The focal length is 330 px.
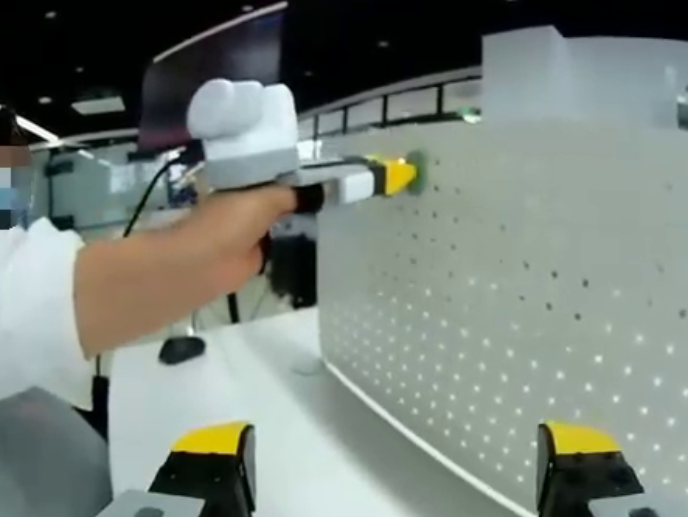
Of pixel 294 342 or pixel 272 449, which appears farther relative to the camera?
pixel 294 342

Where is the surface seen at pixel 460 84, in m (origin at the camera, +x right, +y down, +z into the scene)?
(1.334, -2.152, 3.434)

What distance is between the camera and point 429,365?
33.1 centimetres

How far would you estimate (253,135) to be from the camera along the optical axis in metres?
0.198

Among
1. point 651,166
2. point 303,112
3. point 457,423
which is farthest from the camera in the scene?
point 303,112

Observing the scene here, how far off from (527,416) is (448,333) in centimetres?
11.3

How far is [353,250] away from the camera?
43.2 centimetres

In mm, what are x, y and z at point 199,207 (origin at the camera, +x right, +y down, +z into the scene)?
(-106, -37, 221)

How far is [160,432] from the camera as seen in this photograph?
358 mm

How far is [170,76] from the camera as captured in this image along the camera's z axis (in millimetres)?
788

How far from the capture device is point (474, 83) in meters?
3.269

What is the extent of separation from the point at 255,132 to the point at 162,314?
139mm

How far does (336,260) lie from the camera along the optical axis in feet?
1.548

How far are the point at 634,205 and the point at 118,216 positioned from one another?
580.7cm

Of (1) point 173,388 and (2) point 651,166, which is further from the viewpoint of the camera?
(1) point 173,388

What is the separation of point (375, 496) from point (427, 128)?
38.5 cm

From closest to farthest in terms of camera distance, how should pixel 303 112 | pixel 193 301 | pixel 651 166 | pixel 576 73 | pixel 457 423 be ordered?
pixel 651 166, pixel 193 301, pixel 457 423, pixel 576 73, pixel 303 112

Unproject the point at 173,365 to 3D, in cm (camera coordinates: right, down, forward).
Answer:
(-32.1, 18.8, 52.5)

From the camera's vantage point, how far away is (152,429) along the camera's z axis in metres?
0.361

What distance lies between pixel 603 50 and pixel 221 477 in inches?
121.56

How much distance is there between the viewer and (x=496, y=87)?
7.798ft

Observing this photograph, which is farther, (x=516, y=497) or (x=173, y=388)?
(x=173, y=388)

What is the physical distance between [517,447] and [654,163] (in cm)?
26.5
